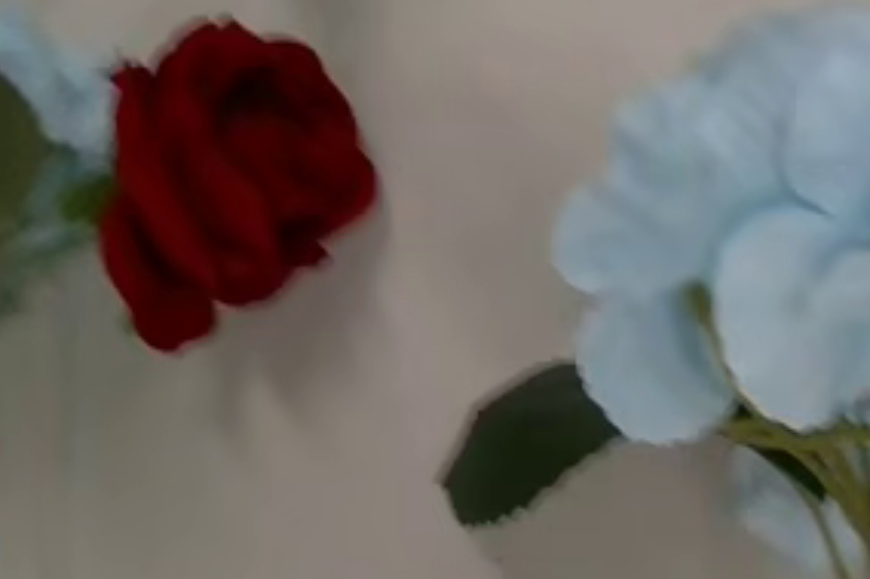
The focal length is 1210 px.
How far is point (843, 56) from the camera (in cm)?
18.7
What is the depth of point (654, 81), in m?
0.323
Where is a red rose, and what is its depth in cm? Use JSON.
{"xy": [225, 160], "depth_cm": 30.9}
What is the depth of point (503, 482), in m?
0.257
